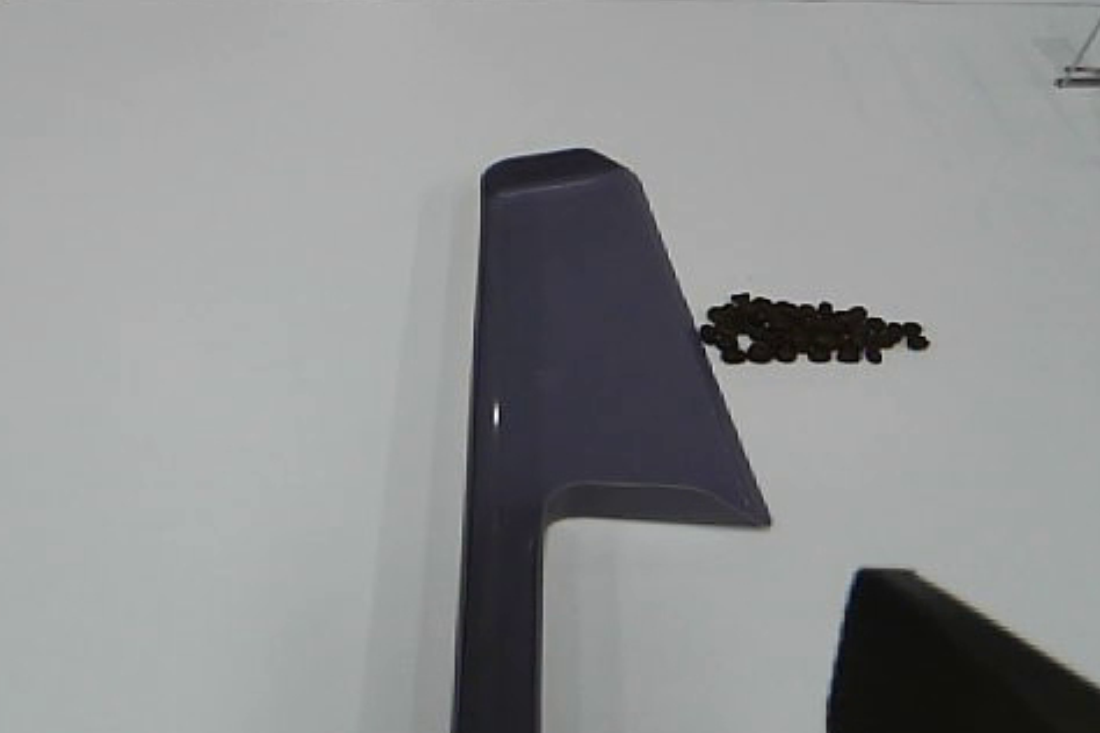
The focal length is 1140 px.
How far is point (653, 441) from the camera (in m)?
0.453
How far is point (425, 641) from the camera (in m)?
0.397
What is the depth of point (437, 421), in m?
0.465
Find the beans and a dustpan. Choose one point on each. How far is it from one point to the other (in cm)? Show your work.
Beans: at (813, 330), depth: about 50.4 cm
Dustpan: at (572, 383), depth: about 47.4 cm
Offset across the image: about 11.2 cm
Depth offset = 50.4 - 47.4 = 3.0 cm
Distance = sqrt(offset across the image^2 + depth offset^2) = sqrt(11.2^2 + 3.0^2) = 11.6 cm
